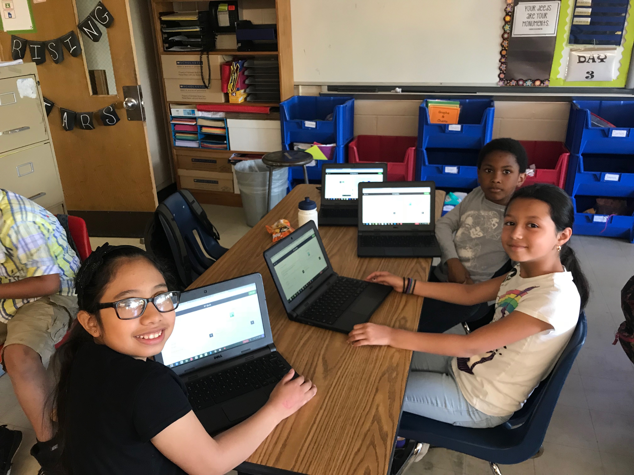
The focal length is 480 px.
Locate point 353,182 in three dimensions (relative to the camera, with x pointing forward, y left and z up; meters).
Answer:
(2.28, -0.17, 0.26)

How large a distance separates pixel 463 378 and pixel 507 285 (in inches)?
12.1

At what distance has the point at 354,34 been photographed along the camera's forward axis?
3.87 m

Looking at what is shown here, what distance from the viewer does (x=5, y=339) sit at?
71.3 inches

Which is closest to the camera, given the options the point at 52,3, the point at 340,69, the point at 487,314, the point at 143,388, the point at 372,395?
the point at 143,388

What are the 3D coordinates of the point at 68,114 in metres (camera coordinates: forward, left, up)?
(3.55, 1.85, 0.91)

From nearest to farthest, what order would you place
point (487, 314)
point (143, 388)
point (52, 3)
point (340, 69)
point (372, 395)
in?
point (143, 388) → point (372, 395) → point (487, 314) → point (52, 3) → point (340, 69)

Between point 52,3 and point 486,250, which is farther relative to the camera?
point 52,3

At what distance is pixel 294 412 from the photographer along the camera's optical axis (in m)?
1.07

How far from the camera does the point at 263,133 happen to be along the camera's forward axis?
13.5 ft

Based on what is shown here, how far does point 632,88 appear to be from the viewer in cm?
348

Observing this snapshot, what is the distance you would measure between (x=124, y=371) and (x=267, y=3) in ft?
12.4

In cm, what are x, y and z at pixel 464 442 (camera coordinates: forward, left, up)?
(128, -40, -55)

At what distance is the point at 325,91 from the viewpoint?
4.14 meters

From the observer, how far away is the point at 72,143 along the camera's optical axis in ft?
12.2

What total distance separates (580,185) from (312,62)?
2332 mm

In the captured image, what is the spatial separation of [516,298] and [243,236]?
1.11 meters

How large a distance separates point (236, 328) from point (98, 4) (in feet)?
9.72

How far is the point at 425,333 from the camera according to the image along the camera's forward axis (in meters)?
1.31

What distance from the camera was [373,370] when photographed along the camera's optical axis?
121cm

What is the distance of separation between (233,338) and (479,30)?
10.9ft

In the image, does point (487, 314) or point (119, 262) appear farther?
point (487, 314)
